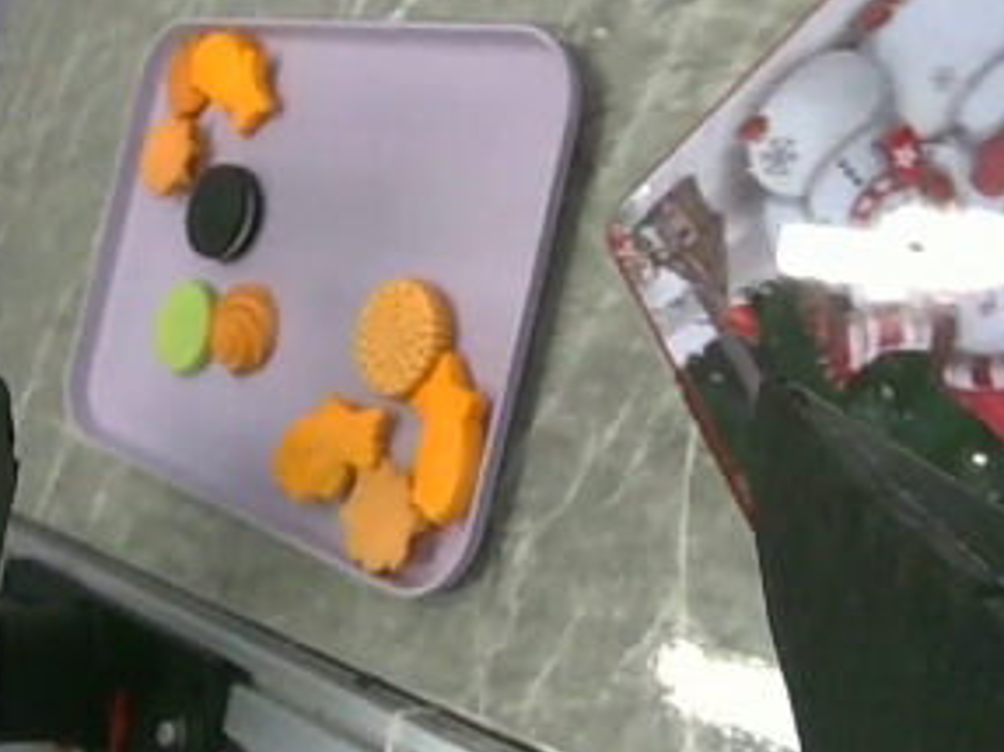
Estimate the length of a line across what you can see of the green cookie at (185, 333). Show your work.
Physical size ≈ 4.2 cm
Opposite edges: (185, 285), (185, 372)
Apparent size = 372 - 285 = 87 px
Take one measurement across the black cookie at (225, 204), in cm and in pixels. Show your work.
Physical size ≈ 4.6 cm
Opposite edges: (225, 166), (225, 260)
Apparent size = 260 - 166 = 94 px
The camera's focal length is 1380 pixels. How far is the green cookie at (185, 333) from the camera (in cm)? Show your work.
Distance from the camera = focal length * physical size / apparent size = 1380 * 4.2 / 87 = 66.6 cm
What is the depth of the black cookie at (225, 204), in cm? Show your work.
Distance from the camera = focal length * physical size / apparent size = 1380 * 4.6 / 94 = 67.5 cm
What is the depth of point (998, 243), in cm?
32.2
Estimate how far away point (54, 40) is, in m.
0.83
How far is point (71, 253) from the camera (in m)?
0.77
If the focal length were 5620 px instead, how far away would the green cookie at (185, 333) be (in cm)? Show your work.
Distance from the camera = focal length * physical size / apparent size = 5620 * 4.2 / 87 = 271.3 cm
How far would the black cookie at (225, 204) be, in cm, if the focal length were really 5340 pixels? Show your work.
Distance from the camera = focal length * physical size / apparent size = 5340 * 4.6 / 94 = 261.3 cm
